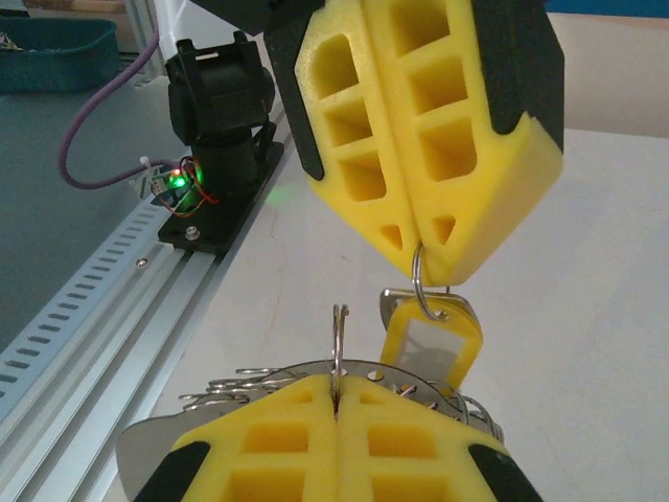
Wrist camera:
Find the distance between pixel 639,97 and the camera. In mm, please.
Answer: 583
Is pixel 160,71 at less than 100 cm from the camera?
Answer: Yes
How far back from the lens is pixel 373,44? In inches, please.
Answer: 3.1
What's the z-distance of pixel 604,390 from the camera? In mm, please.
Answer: 279
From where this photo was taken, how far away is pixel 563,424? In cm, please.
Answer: 26.1
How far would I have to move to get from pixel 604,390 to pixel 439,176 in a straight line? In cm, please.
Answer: 28.0
